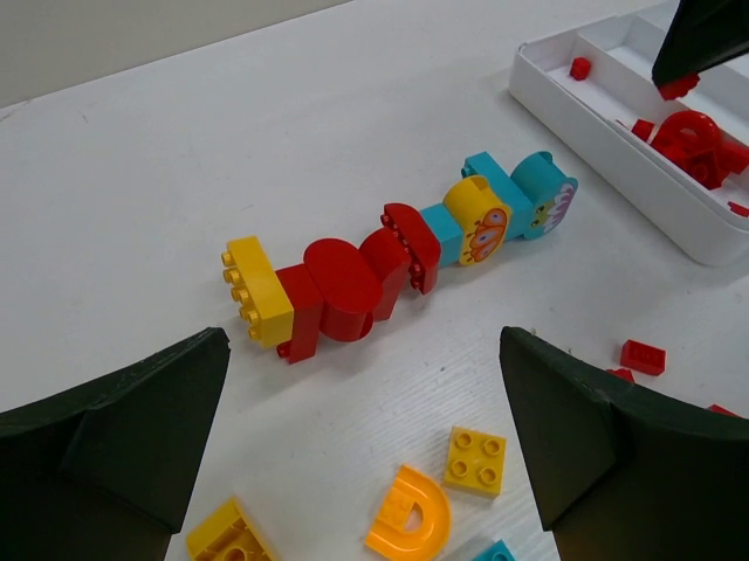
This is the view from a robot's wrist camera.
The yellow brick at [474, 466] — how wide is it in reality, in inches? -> 1.2 in.
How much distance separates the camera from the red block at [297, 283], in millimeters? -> 273 mm.
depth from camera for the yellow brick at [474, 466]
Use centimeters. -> 25.6 cm.
